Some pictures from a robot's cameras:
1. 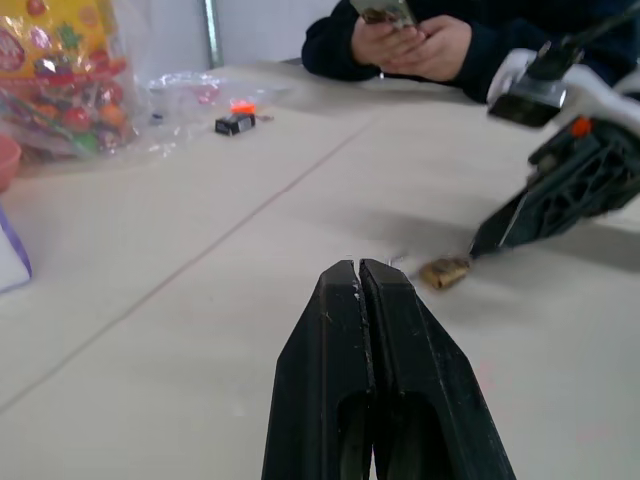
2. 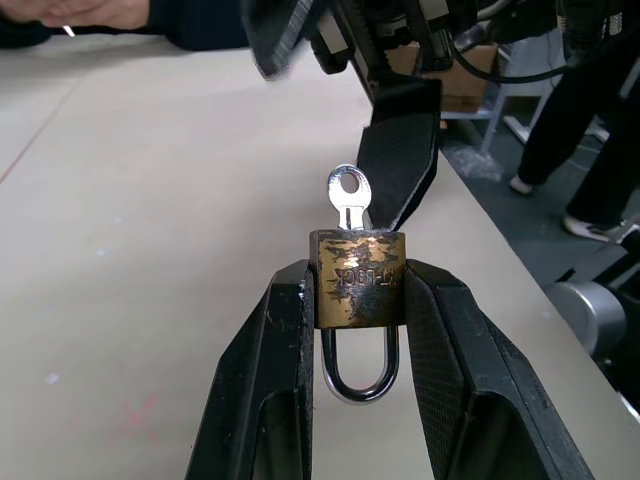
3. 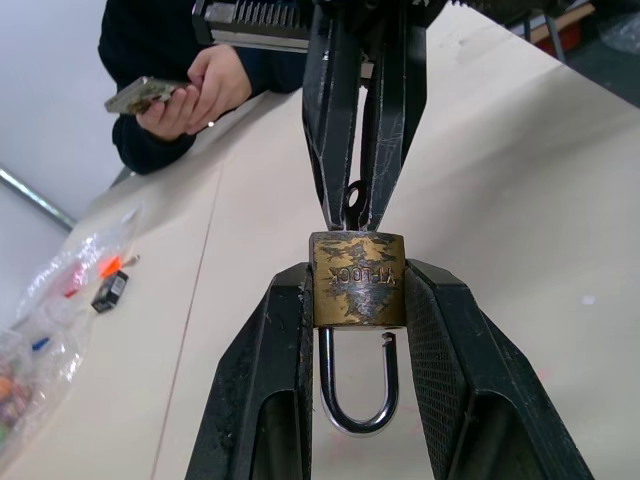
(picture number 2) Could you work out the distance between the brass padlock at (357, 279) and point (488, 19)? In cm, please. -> 15.6 cm
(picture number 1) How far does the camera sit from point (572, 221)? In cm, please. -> 23.7 cm
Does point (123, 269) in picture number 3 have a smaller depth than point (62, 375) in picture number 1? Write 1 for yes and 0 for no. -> 0
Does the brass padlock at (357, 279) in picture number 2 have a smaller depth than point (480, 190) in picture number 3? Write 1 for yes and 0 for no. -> 1
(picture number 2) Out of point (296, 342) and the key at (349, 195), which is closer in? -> point (296, 342)
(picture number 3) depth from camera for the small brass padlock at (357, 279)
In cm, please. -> 9.9 cm
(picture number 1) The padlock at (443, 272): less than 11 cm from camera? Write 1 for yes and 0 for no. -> 0
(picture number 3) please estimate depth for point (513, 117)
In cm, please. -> 30.1 cm
